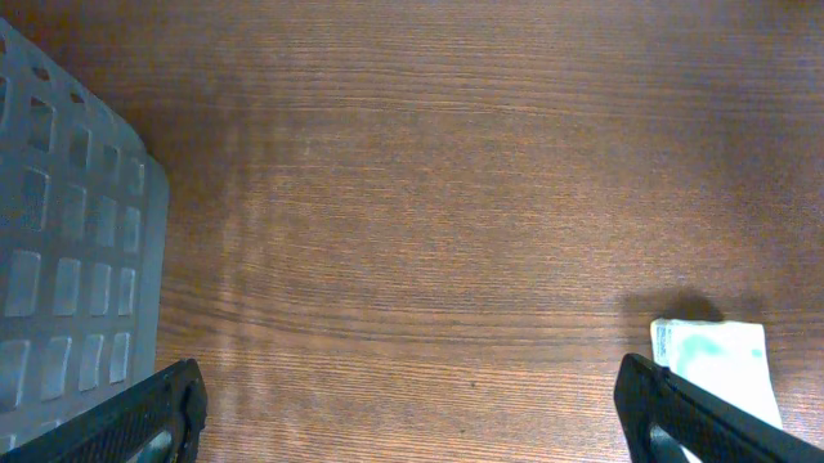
[INFO] end effector tip to the grey basket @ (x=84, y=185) distance: 8.6 in
